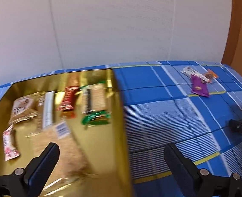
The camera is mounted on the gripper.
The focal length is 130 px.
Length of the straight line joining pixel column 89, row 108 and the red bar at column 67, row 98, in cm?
Around 6.8 cm, point to point.
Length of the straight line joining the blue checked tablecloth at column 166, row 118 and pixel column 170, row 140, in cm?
Around 4.6 cm, point to point.
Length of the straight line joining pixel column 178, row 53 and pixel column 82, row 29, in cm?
Around 36.9 cm, point to point.
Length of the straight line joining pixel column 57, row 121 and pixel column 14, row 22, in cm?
Around 35.9 cm, point to point.
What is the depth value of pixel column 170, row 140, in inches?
Around 8.1 in.
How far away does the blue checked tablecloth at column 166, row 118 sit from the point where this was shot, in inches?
Around 9.5 in.
